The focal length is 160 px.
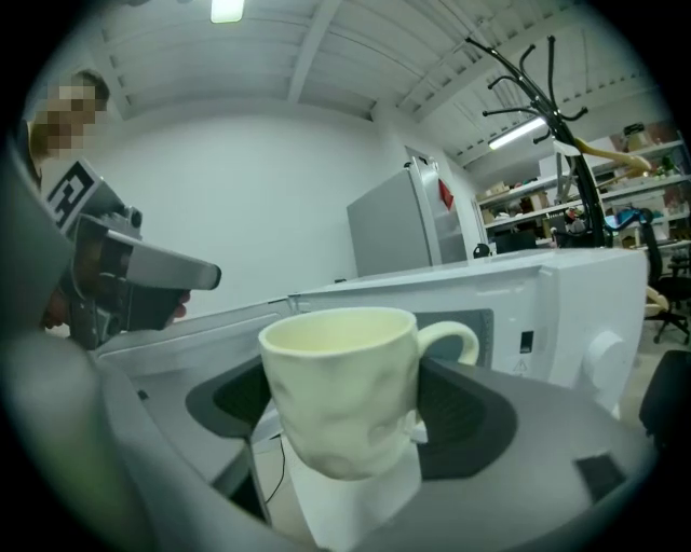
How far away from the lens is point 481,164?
228.4 centimetres

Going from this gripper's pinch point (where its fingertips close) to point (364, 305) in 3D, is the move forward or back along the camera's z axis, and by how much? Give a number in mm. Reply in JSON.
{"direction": "forward", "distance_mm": 91}

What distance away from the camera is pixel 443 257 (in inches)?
24.79

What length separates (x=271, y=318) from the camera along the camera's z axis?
0.251 m

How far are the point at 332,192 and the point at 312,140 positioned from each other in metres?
0.523

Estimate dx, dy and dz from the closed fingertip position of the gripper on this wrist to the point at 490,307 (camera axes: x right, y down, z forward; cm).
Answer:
(13.4, -2.4, 0.5)

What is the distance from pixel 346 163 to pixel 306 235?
0.762 meters

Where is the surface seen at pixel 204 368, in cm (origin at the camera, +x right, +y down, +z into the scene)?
(-20.1, 13.5, 17.1)

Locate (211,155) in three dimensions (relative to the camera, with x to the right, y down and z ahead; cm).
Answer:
(-90.4, -80.7, 76.5)

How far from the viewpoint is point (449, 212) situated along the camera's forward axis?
758 mm

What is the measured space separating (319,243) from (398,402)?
104.2 cm

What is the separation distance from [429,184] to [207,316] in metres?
0.897

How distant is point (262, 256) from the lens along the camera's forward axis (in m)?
0.888

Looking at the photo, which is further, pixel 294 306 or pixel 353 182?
pixel 353 182

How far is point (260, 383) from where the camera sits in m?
0.064

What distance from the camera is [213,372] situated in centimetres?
18.0

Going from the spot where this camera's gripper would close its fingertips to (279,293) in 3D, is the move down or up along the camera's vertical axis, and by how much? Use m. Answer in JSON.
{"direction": "down", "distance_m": 0.060}

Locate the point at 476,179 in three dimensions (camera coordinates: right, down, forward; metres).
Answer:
(2.663, -1.920, 2.460)

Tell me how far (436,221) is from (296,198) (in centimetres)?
85.9

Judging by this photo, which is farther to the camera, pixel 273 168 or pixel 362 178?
pixel 362 178

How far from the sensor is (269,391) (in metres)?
0.069

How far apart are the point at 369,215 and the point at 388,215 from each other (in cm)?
13.4

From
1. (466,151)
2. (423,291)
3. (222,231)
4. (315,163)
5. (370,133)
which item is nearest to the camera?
(423,291)

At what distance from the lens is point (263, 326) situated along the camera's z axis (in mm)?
241

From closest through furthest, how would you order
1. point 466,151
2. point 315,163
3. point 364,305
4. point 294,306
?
point 364,305 < point 294,306 < point 315,163 < point 466,151

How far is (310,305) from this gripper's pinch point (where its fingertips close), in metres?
0.168

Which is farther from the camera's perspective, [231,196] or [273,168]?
[273,168]
